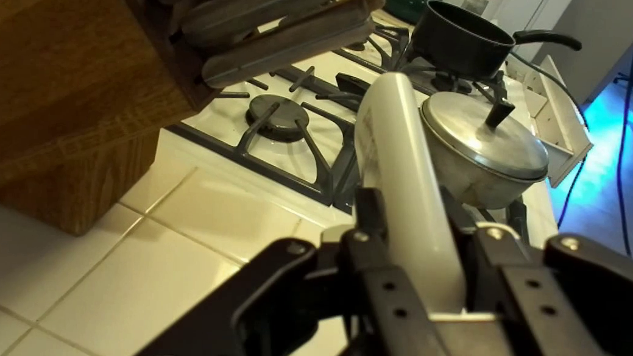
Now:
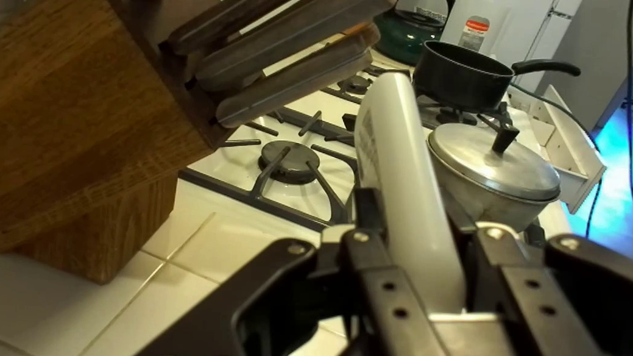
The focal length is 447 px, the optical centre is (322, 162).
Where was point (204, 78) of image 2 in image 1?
[191, 32]
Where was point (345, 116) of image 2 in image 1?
[338, 76]
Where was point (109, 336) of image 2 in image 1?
[82, 290]
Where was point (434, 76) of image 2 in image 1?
[433, 38]
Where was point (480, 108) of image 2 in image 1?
[476, 76]
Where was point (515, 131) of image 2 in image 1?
[511, 107]
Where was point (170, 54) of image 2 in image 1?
[154, 3]
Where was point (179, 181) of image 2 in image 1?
[161, 131]
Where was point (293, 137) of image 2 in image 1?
[284, 92]
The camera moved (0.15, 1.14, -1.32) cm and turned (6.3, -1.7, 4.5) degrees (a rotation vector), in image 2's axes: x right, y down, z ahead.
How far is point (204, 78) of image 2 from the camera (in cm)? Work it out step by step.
Same point in image 1: (191, 32)
Lens distortion: small
Corrected for the turn = (191, 32) rotated by (-6.3, 1.7, -4.5) degrees = (201, 94)
Disparity in y = 94 - 78 = 16 px
Pixels from centre = 94 - 162 = -68 px
Depth = (focal length × move down - pixels from centre × move ahead) / disparity = (447 × 1.14 - (-68) × (-1.32)) / 16 = (509.58 - 89.76) / 16 = 419.82 / 16 = 26.2 cm
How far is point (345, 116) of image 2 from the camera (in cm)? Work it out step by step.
Same point in image 1: (338, 76)
Lens distortion: small
Corrected for the turn = (338, 76) rotated by (-6.3, 1.7, -4.5) degrees = (346, 125)
Disparity in y = 125 - 116 = 9 px, too small to triangulate
Estimated depth ≈ 57.0 cm
